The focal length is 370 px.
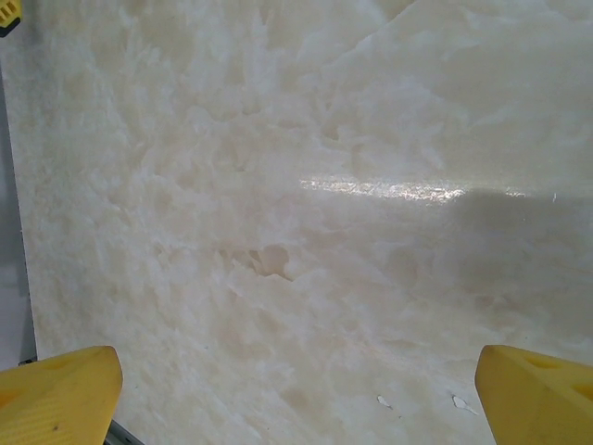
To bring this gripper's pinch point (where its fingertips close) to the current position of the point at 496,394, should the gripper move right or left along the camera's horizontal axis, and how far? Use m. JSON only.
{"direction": "right", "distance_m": 0.047}

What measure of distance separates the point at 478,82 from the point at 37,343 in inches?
29.23

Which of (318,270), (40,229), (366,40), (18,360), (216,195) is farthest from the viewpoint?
(18,360)

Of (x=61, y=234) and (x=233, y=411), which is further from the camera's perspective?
(x=61, y=234)

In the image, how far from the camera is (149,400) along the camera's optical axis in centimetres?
43.0

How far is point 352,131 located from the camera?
9.17 inches

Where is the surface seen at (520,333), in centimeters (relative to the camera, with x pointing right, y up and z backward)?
(12.1, -5.8, -19.5)

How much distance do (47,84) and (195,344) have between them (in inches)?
15.06

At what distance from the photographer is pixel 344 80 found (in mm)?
231

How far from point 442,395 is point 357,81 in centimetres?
20.2

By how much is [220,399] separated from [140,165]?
0.246m

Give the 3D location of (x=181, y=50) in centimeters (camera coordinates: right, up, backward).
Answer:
(-9.9, 15.1, -31.1)

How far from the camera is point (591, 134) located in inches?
6.54

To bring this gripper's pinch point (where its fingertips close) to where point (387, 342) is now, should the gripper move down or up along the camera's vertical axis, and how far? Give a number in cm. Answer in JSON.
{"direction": "down", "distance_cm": 4.2}

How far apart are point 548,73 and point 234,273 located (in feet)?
0.824

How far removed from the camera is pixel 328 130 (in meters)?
0.243

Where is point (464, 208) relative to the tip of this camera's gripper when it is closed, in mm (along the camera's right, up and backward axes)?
(93, 45, -109)

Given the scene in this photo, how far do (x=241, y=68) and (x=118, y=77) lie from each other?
17.2 centimetres

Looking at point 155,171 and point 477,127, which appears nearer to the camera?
point 477,127

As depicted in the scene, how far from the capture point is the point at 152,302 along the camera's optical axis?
395 mm

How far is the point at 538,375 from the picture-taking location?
0.073m

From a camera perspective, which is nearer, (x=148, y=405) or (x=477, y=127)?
(x=477, y=127)

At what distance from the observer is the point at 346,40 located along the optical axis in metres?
0.226

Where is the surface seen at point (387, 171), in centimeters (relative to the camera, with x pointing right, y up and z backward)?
(5.6, 3.4, -22.4)

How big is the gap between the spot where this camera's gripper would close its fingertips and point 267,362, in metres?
0.230

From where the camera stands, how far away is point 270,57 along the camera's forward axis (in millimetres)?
260

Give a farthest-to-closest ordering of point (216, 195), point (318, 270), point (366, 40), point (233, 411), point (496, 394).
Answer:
point (233, 411)
point (216, 195)
point (318, 270)
point (366, 40)
point (496, 394)
